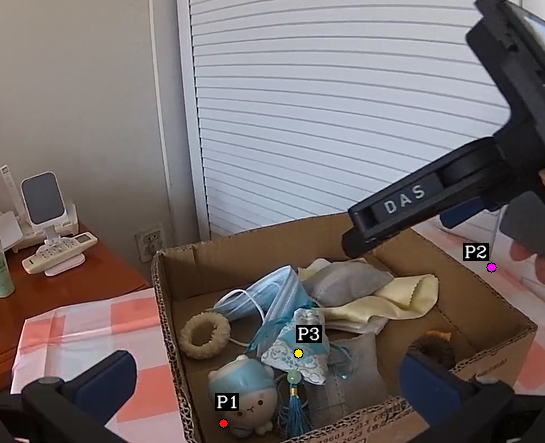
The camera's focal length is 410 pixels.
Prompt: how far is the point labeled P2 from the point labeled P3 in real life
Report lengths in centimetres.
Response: approx. 31.7 cm

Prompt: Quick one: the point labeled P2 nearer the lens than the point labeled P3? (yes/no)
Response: no

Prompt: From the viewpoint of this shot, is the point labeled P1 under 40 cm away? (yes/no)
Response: yes

